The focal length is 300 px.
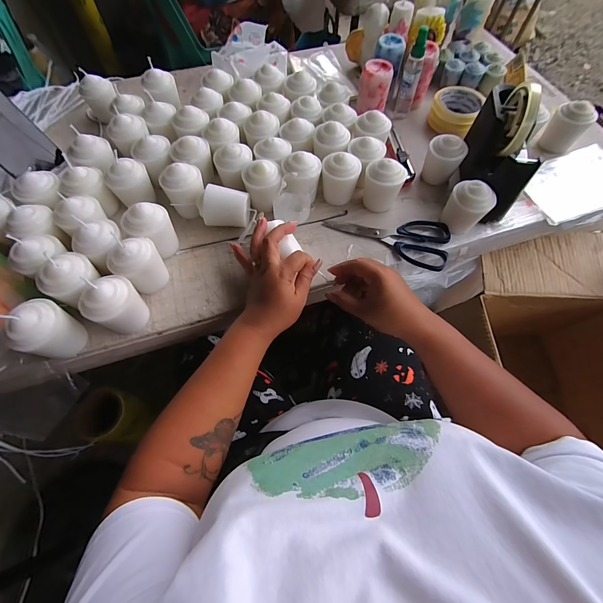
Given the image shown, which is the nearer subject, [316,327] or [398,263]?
[398,263]

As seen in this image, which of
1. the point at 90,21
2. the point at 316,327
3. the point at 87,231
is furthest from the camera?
the point at 90,21

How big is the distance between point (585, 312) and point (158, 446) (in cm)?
76.4

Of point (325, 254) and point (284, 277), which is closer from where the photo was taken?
point (284, 277)

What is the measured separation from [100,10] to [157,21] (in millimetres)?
700

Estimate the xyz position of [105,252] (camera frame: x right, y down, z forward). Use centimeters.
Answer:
(-24.1, -6.0, 37.4)

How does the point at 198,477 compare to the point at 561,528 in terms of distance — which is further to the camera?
the point at 198,477

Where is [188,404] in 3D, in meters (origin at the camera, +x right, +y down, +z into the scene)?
(-0.115, 0.106, 0.312)

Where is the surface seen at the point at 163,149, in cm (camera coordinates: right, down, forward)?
(-20.7, -22.9, 45.7)

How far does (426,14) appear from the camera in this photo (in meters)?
0.574

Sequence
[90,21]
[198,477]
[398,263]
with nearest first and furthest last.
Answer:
1. [198,477]
2. [398,263]
3. [90,21]

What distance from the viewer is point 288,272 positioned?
1.172 ft

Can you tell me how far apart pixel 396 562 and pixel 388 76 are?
0.620m

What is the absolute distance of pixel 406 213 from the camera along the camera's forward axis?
47.7cm

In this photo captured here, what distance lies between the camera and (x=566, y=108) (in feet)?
1.638

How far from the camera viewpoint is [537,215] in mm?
476

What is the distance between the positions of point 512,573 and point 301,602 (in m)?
0.117

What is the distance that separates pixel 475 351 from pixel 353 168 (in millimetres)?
292

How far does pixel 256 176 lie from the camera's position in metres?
0.430

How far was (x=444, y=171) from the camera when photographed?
0.469m

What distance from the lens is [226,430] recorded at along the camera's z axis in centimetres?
32.5

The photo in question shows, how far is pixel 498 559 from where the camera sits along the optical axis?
0.174 m

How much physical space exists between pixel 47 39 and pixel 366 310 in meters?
2.320
